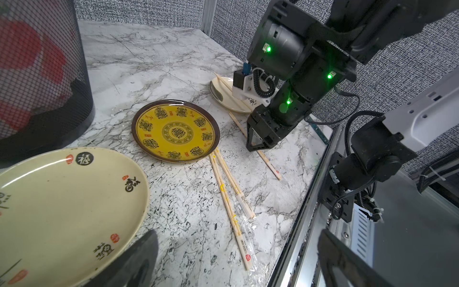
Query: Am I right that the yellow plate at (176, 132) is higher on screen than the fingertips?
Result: Yes.
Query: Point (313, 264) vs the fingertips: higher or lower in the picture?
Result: Lower.
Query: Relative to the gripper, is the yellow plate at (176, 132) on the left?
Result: Yes.
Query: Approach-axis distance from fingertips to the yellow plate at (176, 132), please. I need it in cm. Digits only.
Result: 21.2
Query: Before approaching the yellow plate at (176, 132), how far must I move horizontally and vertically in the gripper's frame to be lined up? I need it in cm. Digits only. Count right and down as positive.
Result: [-10.8, 2.4]
